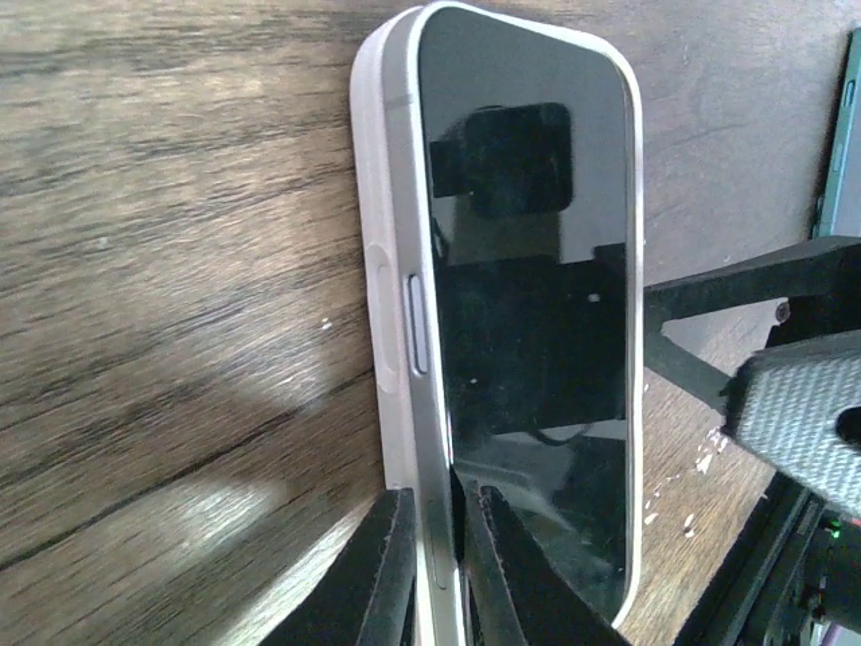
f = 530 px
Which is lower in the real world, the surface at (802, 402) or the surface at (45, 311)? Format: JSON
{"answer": "surface at (45, 311)"}
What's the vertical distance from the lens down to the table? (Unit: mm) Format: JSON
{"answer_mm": 84}
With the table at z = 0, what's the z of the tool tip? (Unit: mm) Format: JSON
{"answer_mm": 17}
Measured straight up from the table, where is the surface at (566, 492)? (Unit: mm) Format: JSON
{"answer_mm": 20}
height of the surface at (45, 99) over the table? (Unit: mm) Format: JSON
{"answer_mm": 0}
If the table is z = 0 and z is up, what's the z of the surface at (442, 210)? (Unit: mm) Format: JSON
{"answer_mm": 19}
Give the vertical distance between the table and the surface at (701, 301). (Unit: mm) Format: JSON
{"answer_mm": 25}
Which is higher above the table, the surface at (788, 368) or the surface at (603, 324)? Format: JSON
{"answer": "surface at (788, 368)"}
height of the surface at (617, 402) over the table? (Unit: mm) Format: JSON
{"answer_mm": 19}
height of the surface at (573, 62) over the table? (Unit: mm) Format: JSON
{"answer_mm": 19}
